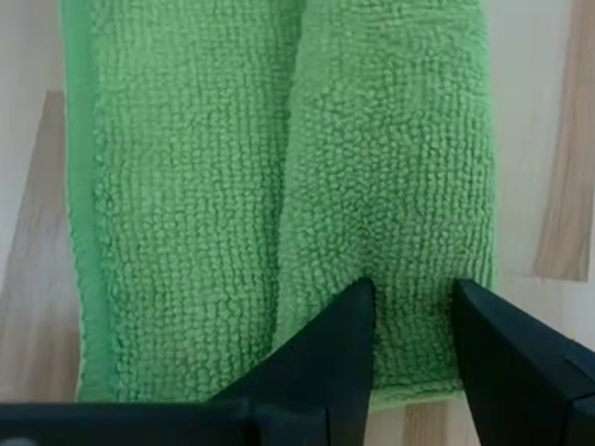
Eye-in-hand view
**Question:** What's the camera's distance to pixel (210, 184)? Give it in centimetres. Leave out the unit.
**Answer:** 11.4

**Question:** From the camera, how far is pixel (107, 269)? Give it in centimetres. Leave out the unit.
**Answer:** 11.3

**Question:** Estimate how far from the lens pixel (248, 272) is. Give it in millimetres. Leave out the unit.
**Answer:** 113

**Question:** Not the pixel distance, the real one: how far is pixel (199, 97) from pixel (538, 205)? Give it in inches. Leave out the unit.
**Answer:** 3.4

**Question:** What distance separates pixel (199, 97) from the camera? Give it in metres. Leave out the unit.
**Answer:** 0.116

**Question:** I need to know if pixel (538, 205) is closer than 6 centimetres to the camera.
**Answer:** No.

